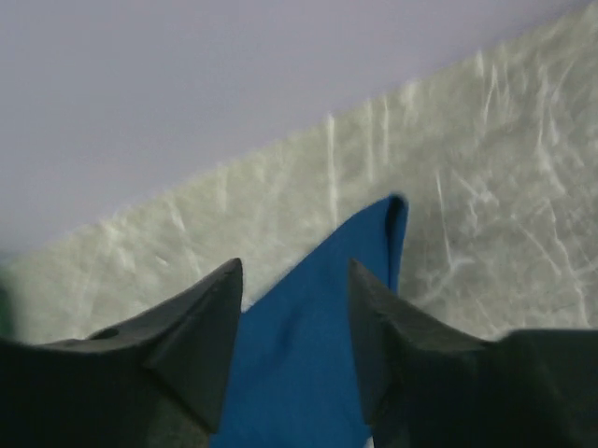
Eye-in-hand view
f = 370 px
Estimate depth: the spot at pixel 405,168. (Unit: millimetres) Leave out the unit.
393
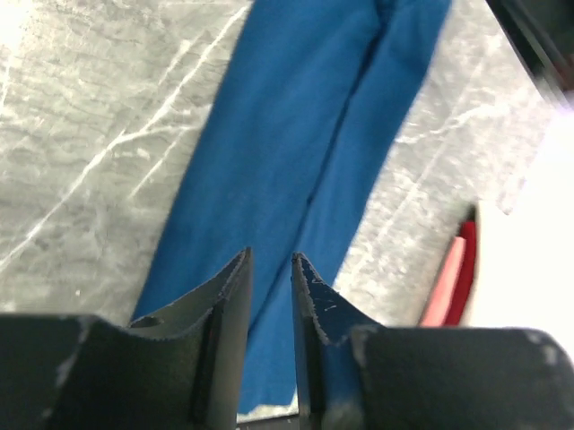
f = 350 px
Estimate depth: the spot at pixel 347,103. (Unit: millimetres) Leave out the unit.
318
